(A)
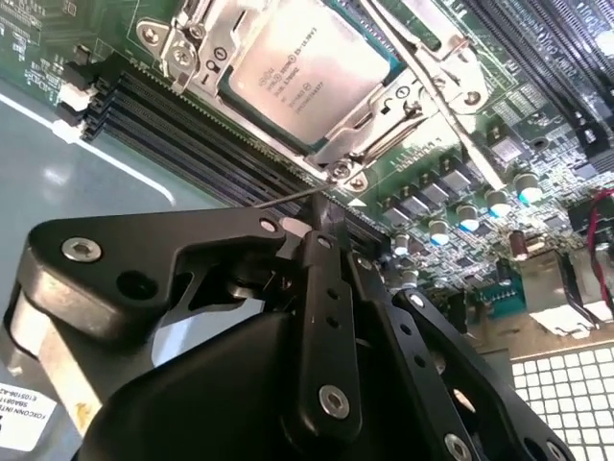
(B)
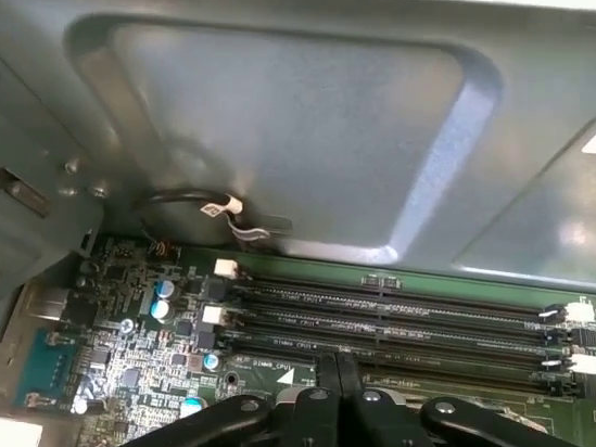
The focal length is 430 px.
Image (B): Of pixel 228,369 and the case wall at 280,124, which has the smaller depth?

the case wall at 280,124

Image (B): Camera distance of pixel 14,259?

around 5.3 inches

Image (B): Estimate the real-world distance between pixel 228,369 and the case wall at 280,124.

around 4.5 inches

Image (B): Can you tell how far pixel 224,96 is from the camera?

around 4.1 inches

